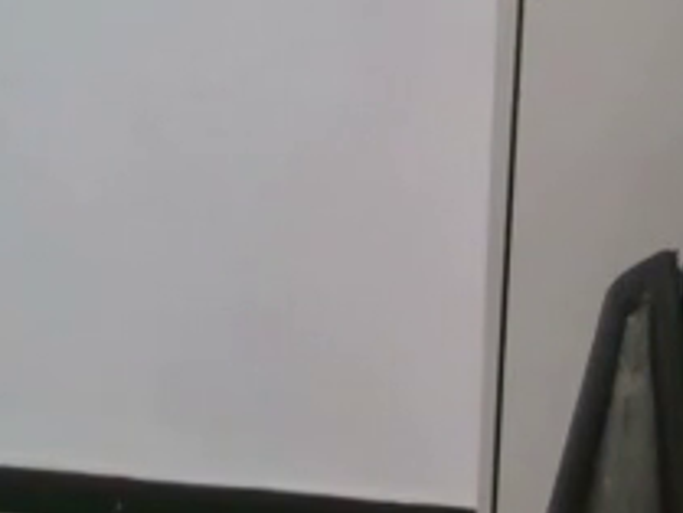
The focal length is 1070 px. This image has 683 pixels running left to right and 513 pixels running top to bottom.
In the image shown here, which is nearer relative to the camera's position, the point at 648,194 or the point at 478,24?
the point at 648,194

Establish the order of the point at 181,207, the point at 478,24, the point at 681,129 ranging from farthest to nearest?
the point at 181,207, the point at 478,24, the point at 681,129

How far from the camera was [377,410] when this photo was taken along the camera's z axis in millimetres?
1149

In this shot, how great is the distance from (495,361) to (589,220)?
0.368 feet

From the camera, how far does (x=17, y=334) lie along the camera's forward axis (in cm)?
118.5

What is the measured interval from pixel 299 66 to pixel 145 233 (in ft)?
0.787

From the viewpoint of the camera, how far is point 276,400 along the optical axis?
1.167 m

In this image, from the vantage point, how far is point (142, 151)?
102.3cm

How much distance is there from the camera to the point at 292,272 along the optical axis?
3.494 feet

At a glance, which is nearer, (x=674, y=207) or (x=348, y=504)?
(x=674, y=207)

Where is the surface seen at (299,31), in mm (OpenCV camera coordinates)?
(-29, -181, 919)

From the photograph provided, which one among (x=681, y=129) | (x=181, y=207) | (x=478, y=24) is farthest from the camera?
(x=181, y=207)

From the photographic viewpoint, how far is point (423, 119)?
3.074ft

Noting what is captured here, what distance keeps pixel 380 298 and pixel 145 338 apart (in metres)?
0.250

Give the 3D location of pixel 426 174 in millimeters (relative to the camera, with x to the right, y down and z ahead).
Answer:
(77, -72, 968)

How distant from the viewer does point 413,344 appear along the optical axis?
3.555ft

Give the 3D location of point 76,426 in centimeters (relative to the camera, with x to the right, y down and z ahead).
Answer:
(-27.6, 18.6, 124.9)

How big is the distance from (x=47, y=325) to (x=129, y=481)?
8.65 inches

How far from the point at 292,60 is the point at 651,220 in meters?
0.429

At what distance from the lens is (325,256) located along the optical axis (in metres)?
1.043

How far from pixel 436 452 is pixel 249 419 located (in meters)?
0.200

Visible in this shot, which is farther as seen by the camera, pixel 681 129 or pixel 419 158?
pixel 419 158

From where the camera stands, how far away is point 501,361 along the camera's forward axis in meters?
0.658
